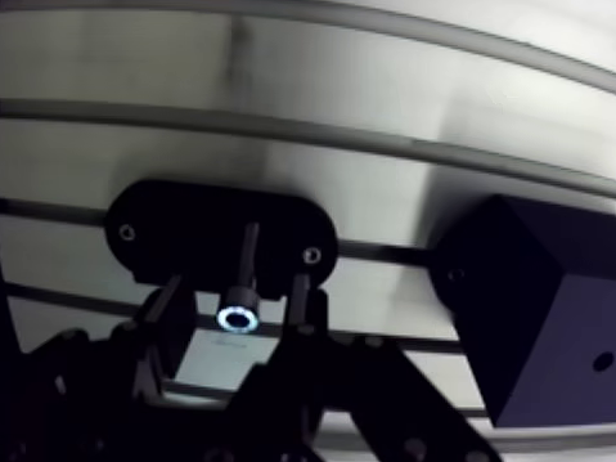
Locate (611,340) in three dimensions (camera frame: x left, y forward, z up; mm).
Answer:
(-115, 159, -41)

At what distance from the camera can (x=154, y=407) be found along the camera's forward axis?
0.10 metres

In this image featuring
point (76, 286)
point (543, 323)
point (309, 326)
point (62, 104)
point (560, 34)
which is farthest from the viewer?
point (76, 286)

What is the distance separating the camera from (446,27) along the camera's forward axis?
0.602 ft

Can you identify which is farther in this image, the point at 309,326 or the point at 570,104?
the point at 570,104

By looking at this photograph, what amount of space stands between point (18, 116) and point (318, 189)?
144 mm

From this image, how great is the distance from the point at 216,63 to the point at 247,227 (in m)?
0.07

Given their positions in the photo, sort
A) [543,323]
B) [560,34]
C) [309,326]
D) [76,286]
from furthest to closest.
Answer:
[76,286] > [560,34] > [543,323] > [309,326]

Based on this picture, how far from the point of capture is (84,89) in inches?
7.45

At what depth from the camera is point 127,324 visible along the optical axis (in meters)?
0.14

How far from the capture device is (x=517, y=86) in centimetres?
18.8

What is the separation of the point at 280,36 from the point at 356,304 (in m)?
0.13

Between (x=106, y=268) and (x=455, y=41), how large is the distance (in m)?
0.19

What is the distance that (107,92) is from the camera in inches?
7.47

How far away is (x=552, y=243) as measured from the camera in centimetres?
16.6

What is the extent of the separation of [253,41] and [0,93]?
0.395 ft

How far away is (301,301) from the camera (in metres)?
0.15

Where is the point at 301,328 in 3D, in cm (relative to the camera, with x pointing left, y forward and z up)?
(0.2, 13.0, -2.6)

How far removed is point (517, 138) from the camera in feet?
0.65

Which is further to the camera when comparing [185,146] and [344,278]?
[344,278]

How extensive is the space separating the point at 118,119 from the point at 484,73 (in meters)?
0.16

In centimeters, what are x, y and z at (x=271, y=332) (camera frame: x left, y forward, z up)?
(1.8, 24.6, -5.1)

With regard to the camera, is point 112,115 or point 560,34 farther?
point 112,115
